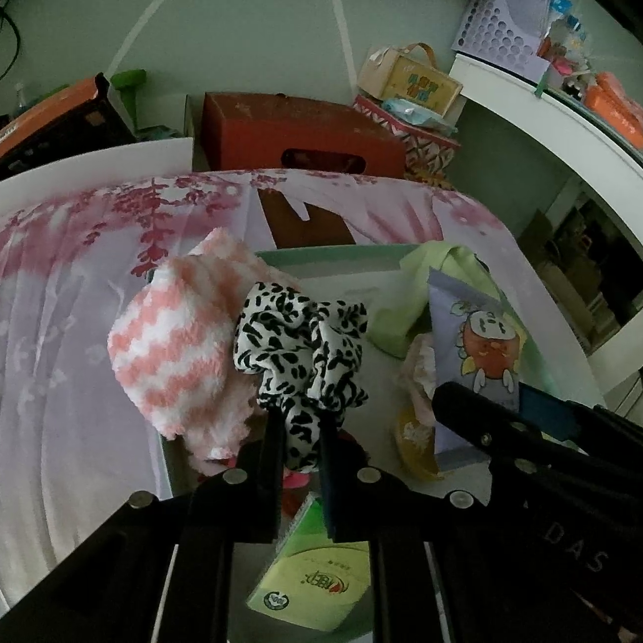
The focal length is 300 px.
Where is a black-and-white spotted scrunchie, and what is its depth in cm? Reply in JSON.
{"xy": [304, 344], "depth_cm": 12.0}
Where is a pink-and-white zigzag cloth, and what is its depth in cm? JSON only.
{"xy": [169, 344], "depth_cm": 11.8}
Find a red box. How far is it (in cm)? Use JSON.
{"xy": [247, 130], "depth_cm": 34.1}
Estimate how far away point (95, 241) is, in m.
0.214
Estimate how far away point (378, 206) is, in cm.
32.4
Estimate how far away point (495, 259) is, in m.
0.325
